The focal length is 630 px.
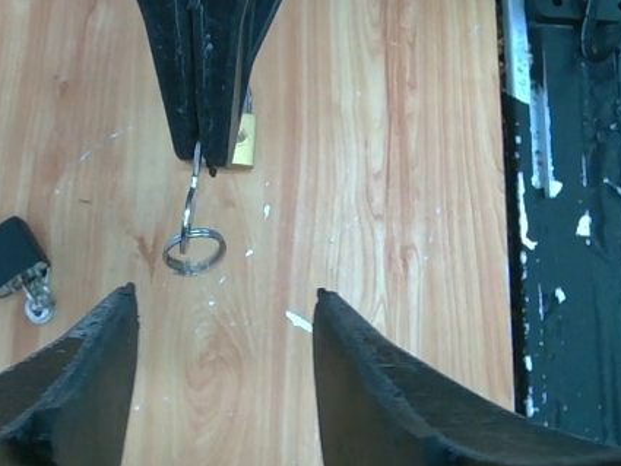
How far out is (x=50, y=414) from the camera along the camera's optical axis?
0.243 ft

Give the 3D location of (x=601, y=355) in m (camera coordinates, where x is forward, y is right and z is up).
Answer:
(0.367, 0.157, -0.067)

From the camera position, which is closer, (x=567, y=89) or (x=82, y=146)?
(x=82, y=146)

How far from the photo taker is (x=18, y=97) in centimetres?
35.4

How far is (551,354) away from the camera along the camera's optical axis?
364 millimetres

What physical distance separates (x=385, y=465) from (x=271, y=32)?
0.338 meters

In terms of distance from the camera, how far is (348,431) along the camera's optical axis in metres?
0.105

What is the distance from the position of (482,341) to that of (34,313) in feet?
0.806

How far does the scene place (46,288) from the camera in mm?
332

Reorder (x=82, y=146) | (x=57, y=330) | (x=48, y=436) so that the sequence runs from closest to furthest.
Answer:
(x=48, y=436)
(x=57, y=330)
(x=82, y=146)

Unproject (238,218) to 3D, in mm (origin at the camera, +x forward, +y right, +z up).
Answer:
(356, -41, 8)

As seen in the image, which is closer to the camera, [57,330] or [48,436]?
[48,436]

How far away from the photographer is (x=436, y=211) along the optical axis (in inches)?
14.68

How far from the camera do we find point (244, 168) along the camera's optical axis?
361 millimetres

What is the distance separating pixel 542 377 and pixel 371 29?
224 millimetres

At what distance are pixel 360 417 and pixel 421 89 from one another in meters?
0.318

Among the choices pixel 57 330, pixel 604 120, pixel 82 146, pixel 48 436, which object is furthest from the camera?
pixel 604 120

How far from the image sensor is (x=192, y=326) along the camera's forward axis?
1.116ft

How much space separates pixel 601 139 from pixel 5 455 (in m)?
0.400

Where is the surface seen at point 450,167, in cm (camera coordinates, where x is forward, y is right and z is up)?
(38.0, 8.0, 3.8)

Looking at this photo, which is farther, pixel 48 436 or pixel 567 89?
pixel 567 89

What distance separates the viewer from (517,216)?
38.1 centimetres

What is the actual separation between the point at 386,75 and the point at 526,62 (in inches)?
3.45
